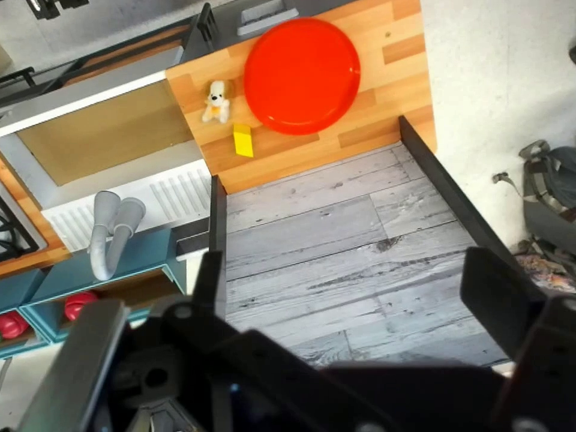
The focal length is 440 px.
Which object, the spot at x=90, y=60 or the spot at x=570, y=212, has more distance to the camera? The spot at x=570, y=212.
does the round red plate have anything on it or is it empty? The red plate is empty.
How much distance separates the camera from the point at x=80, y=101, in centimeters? 70.0 centimetres.
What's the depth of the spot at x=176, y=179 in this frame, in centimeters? 77.5 centimetres.
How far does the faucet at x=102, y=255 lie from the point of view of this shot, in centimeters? 59.1 centimetres.
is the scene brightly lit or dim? brightly lit
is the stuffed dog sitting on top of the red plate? no
